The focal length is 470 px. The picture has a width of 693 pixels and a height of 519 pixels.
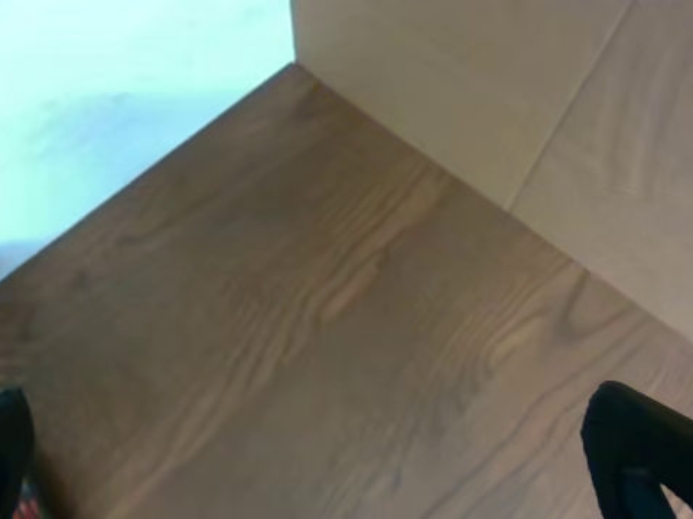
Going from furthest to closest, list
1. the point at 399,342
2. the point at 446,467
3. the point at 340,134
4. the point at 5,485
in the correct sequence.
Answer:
1. the point at 340,134
2. the point at 399,342
3. the point at 446,467
4. the point at 5,485

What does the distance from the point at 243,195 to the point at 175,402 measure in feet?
0.95

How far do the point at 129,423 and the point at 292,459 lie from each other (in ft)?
0.63

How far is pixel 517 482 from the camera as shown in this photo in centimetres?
50.0

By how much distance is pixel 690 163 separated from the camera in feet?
1.40

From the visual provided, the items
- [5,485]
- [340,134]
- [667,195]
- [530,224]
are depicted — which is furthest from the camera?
[340,134]

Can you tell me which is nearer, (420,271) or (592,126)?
(592,126)

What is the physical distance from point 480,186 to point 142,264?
463 millimetres

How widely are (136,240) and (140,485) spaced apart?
12.12 inches

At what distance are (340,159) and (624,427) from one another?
61.4 cm

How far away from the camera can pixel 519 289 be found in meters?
0.59

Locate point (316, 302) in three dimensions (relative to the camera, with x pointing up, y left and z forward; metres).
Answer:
(-0.053, 0.038, 0.582)

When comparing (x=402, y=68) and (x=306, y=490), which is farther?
(x=402, y=68)

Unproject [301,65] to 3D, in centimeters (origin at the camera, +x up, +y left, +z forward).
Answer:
(31.4, 7.5, 75.1)

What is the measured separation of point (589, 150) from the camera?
48.6cm

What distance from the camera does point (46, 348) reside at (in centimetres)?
55.5

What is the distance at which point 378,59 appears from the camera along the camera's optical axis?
61.1cm

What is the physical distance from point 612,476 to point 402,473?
0.45 metres

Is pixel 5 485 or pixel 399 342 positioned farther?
pixel 399 342

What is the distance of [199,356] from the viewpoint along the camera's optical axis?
1.812 feet

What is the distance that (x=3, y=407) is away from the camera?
0.08 metres

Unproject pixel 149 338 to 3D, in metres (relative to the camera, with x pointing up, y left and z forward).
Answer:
(-0.097, 0.244, 0.561)

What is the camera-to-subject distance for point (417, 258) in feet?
2.00
